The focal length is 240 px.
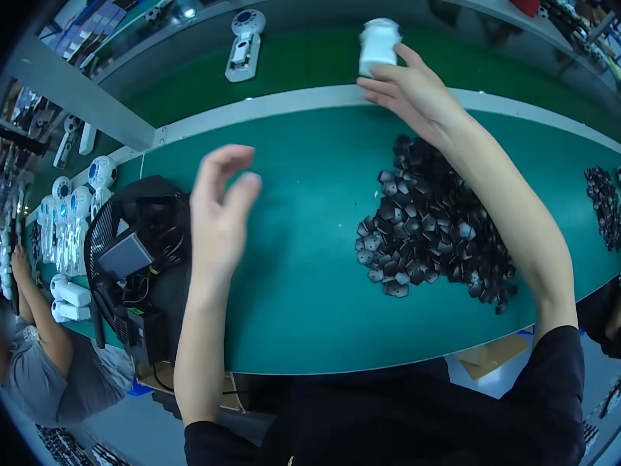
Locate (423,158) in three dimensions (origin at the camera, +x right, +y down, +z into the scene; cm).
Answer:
(13.7, -9.3, 26.2)

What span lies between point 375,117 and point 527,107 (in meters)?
0.338

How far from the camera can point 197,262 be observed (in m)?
0.197

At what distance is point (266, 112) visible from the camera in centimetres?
30.9

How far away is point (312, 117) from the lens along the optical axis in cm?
29.8

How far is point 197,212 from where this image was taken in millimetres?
188

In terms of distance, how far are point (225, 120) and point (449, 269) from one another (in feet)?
1.216

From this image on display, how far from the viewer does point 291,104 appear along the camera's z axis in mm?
306

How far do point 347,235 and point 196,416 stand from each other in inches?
12.21

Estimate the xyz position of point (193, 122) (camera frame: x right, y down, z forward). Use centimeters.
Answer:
(-19.3, -17.8, 32.4)

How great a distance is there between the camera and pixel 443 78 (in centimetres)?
28.8

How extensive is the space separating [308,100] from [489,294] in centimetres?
36.4

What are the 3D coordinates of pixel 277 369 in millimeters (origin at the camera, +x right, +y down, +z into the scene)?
(-46, 175, 272)

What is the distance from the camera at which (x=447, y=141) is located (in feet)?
0.595

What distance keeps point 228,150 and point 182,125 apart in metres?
0.221

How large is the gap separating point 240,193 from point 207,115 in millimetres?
233

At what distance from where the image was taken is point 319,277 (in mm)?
277

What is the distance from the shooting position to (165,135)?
0.326 m
